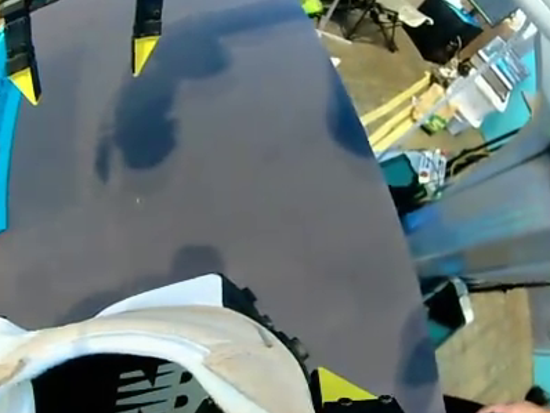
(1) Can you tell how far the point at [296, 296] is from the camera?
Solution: 396 millimetres
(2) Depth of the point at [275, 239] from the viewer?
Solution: 416 millimetres
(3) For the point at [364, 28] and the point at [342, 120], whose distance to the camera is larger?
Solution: the point at [364, 28]
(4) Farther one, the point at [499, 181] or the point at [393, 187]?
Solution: the point at [393, 187]
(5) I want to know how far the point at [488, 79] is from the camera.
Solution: 1384 millimetres
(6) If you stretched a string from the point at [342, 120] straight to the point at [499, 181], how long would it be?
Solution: 410 millimetres
